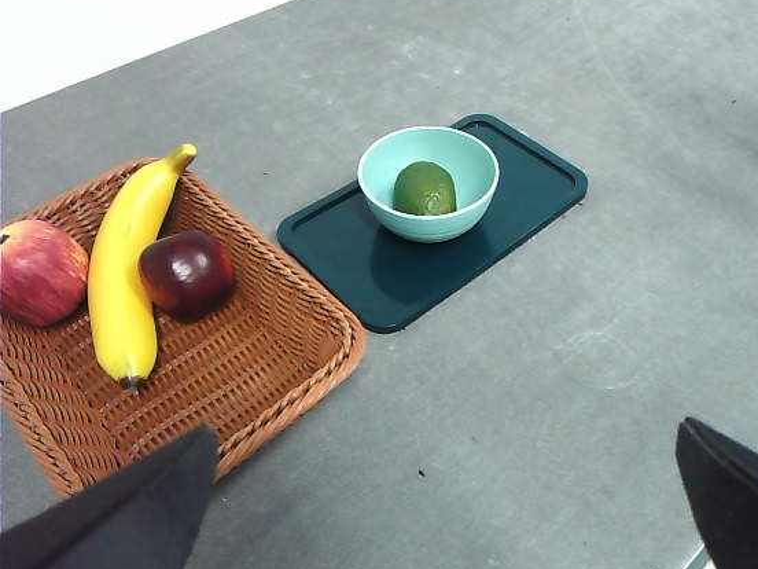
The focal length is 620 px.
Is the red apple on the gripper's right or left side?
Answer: left
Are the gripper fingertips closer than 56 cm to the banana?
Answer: yes
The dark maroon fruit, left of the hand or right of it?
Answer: left
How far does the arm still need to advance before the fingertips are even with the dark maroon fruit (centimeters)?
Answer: 31.1 cm
